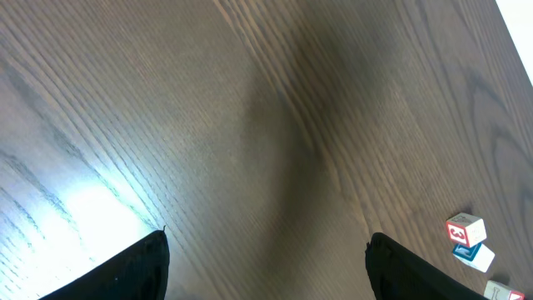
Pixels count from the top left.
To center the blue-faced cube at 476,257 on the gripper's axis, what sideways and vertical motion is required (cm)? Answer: 27.6 right, then 21.0 down
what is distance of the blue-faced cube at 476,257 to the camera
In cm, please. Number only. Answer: 35.4
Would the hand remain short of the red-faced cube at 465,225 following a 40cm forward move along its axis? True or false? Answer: False
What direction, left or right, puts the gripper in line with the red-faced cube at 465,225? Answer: right
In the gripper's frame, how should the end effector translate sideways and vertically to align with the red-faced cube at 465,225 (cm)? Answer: 25.9 right, then 17.2 down
